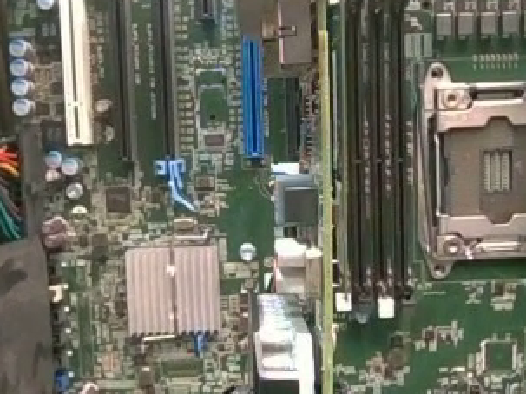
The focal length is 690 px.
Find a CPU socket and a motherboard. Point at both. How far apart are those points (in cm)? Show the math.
CPU socket: at (497, 141), depth ≈ 32.5 cm
Motherboard: at (506, 315), depth ≈ 33.6 cm
Offset across the image ≈ 8.5 cm
Depth offset = 33.6 - 32.5 = 1.1 cm
Total distance = √(offset across the image² + depth offset²) = √(8.5² + 1.1²) = 8.6 cm
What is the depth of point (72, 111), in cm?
31.4
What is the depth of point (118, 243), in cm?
33.3
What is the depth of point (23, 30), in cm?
32.2
